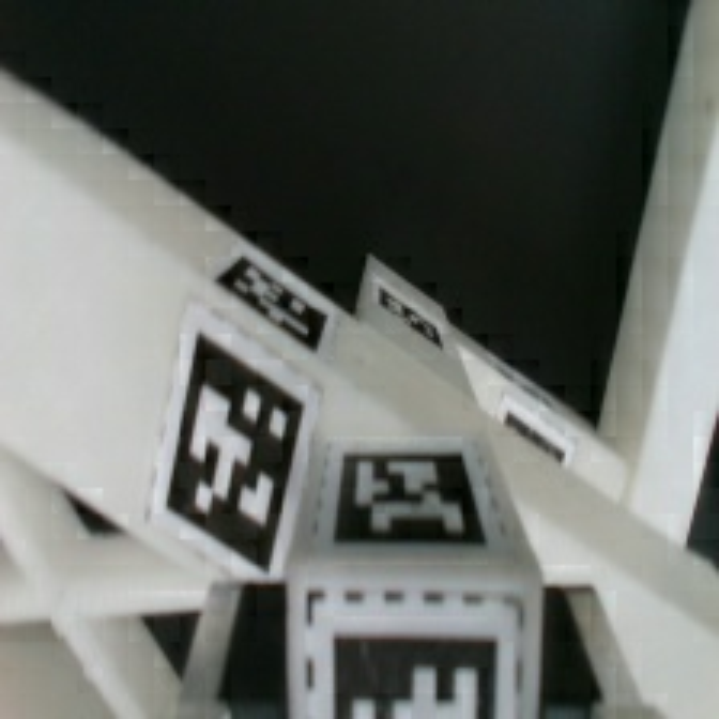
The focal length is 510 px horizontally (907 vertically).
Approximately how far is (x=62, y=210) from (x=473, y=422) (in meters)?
0.077

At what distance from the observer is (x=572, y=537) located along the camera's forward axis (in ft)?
0.306

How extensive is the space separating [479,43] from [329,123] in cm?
5.4

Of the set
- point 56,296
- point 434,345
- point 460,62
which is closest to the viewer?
point 56,296

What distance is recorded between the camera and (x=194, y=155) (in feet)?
0.598

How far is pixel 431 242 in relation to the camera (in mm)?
183

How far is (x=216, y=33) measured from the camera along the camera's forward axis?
0.177 meters

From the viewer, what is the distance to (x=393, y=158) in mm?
180

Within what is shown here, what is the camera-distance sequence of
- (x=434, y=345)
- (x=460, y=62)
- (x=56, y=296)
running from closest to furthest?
(x=56, y=296) → (x=434, y=345) → (x=460, y=62)

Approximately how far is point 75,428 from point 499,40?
144mm

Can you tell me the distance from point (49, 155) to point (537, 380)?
0.516ft

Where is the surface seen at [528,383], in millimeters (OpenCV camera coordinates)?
(58, 6, 179)

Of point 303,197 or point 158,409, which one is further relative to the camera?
point 303,197

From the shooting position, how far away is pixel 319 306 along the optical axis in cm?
10.3

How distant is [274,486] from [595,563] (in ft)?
0.198

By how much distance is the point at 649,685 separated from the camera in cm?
10.0

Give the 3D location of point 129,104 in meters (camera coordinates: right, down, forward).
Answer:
(-0.083, -0.050, 0.181)

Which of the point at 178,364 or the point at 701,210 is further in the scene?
the point at 701,210

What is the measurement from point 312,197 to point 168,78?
0.055 metres

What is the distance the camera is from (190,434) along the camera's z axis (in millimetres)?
90

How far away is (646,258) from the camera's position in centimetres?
17.3

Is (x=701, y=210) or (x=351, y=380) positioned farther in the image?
(x=701, y=210)

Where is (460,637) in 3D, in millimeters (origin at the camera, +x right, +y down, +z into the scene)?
(11, 19, 59)
